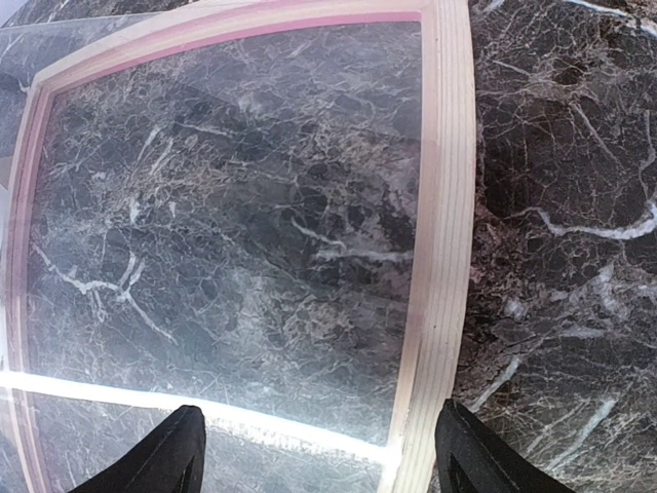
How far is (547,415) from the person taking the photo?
0.373 ft

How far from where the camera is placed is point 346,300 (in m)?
0.143

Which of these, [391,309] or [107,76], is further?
[107,76]

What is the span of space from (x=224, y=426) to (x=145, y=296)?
0.082 m

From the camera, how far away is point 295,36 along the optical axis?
156 mm

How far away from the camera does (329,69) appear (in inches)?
5.90

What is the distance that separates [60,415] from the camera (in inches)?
8.17

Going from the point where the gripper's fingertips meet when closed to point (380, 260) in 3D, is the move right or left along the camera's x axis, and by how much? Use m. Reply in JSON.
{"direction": "right", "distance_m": 0.024}

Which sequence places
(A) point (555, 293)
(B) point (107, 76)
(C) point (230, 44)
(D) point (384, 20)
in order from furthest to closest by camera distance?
(B) point (107, 76)
(C) point (230, 44)
(D) point (384, 20)
(A) point (555, 293)

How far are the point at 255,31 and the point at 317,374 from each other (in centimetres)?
17.5

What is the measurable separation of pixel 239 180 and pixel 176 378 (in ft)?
0.357

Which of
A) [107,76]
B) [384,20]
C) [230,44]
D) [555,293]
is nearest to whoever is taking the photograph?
[555,293]

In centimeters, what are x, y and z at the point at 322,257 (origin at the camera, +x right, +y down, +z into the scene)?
(0.2, 0.4, 14.7)

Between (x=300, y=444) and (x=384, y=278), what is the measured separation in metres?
0.086

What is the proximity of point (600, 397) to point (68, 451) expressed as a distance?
14.05 inches

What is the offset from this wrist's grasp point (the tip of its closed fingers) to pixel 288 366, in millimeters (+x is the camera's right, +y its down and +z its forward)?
(-14, 0, 56)

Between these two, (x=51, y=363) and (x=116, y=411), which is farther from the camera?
(x=51, y=363)

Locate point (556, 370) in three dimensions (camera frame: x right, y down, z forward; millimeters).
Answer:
(96, 50, 114)

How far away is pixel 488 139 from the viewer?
0.128m

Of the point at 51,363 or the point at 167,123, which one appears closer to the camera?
the point at 167,123

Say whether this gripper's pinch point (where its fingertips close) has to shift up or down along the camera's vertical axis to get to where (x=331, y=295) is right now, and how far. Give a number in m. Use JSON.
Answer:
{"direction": "up", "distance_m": 0.032}

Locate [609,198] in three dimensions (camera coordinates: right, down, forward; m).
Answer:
(0.120, -0.020, 0.110)

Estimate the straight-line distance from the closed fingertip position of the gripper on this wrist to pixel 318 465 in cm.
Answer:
7.0

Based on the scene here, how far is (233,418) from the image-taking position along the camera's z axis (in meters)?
0.157

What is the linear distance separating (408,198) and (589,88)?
0.101 metres

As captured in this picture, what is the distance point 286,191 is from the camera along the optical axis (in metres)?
0.153

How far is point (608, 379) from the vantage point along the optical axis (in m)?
0.106
